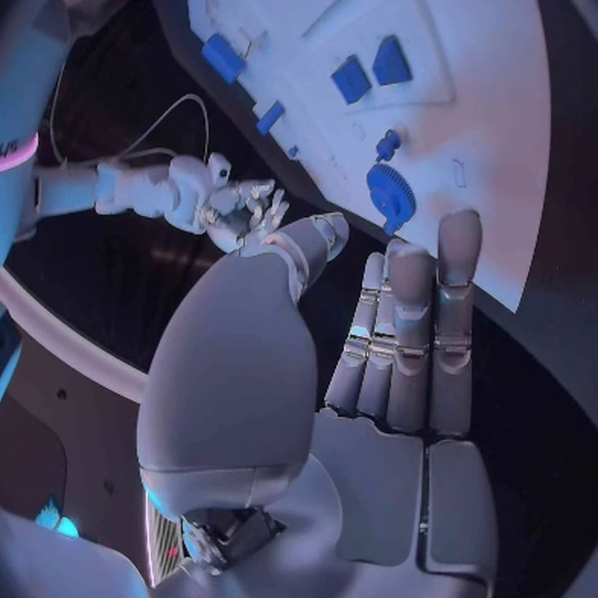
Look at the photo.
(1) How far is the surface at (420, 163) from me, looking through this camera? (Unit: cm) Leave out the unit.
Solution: 13.6
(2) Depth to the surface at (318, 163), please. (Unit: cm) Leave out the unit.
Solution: 30.6
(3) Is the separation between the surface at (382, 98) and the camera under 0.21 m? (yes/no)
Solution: Yes.
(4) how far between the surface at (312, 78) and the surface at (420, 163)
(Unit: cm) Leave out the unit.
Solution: 11.9
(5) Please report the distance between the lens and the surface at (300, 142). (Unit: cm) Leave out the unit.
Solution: 28.5
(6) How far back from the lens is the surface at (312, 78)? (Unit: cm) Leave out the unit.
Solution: 15.5
